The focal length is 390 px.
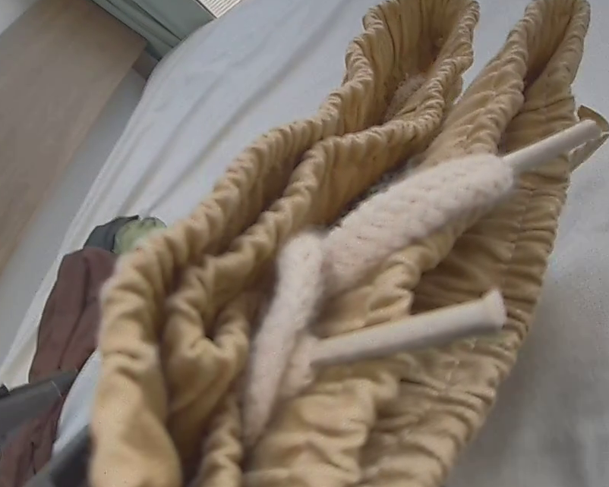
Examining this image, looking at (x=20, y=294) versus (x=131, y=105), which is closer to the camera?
(x=20, y=294)

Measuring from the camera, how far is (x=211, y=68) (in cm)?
84.0

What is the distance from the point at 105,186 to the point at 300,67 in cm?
58.1

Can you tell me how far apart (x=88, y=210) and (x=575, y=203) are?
0.929 m

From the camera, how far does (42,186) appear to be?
0.883 m

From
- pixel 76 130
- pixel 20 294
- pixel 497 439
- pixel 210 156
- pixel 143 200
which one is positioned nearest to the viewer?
pixel 497 439

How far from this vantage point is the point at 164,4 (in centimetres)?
106.7

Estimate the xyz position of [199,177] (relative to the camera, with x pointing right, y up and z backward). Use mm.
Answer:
(-164, 100, -598)

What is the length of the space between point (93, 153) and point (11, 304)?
0.490m

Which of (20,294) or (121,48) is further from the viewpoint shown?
(121,48)

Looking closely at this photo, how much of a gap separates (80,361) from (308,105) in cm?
44.6

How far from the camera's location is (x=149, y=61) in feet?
4.057

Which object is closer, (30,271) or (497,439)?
(497,439)

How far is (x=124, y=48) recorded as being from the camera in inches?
44.84

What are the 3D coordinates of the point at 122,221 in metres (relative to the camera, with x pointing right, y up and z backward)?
(-0.292, 0.028, -0.597)

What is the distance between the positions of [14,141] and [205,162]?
64.9 centimetres

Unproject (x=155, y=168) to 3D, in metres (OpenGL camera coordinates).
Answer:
(-0.292, 0.141, -0.727)

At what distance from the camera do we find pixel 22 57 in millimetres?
862

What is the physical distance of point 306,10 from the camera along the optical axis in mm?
674

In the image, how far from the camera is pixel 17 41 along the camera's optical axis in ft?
2.797

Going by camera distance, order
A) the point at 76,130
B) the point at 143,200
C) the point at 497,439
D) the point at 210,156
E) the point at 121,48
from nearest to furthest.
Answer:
the point at 497,439, the point at 210,156, the point at 143,200, the point at 76,130, the point at 121,48

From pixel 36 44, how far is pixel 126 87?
33.0cm

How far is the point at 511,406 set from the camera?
0.224 m
